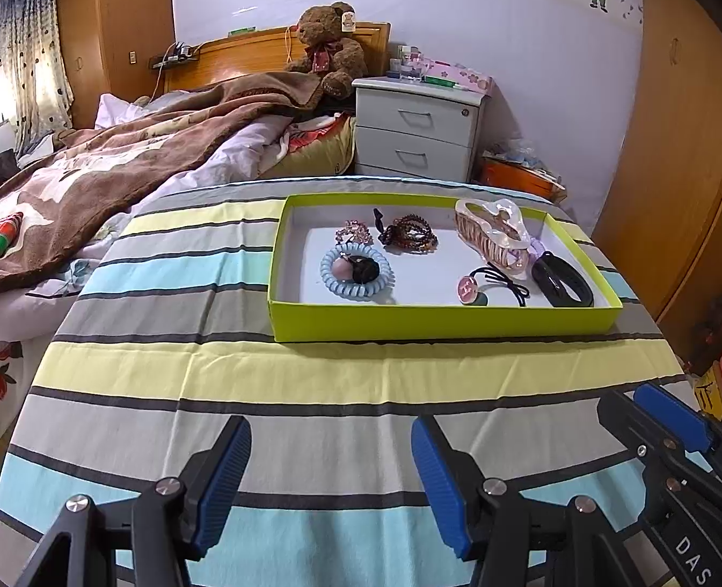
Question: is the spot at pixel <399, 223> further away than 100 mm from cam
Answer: Yes.

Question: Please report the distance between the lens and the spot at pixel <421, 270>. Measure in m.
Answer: ~0.267 m.

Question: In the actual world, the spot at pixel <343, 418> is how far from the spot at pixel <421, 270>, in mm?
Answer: ~143 mm.

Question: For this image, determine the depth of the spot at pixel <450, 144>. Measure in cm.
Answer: ~93.6 cm.

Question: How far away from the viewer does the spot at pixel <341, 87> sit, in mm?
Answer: ~962 mm.

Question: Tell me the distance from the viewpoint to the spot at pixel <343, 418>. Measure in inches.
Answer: ~6.7 in.

